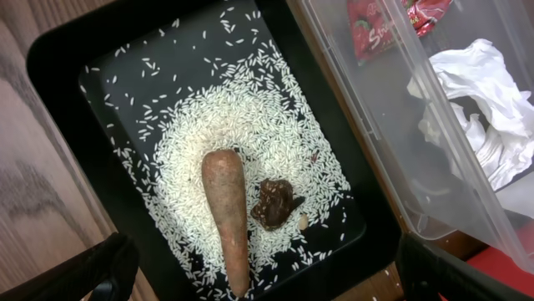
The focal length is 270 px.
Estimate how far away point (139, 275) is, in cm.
23.4
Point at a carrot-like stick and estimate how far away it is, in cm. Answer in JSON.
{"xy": [228, 210], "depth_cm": 21.0}
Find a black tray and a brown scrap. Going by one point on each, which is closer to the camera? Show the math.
Black tray: at (57, 58), depth ≈ 20.0 cm
Brown scrap: at (275, 203), depth ≈ 22.5 cm
Depths: 20.0 < 22.5
Closer: black tray
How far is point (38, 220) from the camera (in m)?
0.225
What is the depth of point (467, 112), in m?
0.244
